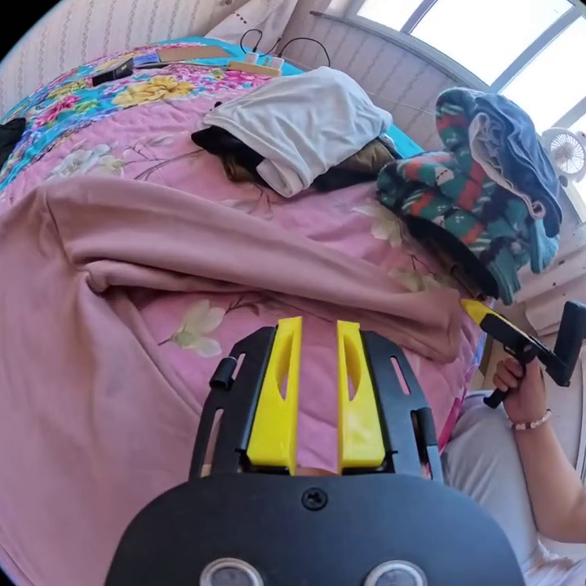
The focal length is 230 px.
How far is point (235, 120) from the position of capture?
27.3 cm

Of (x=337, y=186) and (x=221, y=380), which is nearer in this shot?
(x=221, y=380)

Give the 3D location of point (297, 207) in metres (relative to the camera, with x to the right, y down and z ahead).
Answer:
(0.004, -0.118, 0.309)

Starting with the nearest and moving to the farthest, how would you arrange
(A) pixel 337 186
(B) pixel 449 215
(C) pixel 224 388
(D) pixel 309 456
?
(C) pixel 224 388 → (D) pixel 309 456 → (B) pixel 449 215 → (A) pixel 337 186

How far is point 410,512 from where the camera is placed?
0.033m

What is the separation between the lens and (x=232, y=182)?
0.301 meters

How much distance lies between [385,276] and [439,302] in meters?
0.101

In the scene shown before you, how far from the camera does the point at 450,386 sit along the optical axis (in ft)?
0.840

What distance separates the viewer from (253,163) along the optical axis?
11.59 inches

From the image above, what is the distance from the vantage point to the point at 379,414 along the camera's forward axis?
67mm

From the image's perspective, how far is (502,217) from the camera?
8.59 inches

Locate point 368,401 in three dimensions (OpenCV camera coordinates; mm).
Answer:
(26, 38, 71)

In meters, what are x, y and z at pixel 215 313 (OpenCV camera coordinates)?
(-0.073, 0.018, 0.213)

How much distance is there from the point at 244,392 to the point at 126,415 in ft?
0.521

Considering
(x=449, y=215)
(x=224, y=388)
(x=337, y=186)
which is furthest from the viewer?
(x=337, y=186)

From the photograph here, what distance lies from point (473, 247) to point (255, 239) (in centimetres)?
29.2

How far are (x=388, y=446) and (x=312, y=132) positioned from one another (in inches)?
14.55

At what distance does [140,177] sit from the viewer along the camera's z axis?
0.258 m

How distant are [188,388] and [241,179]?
0.269 meters

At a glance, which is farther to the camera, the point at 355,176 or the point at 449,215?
the point at 355,176

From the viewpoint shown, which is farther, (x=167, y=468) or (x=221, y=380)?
(x=167, y=468)

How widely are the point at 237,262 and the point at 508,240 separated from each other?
1.191 ft

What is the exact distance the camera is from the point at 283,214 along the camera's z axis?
0.296 meters
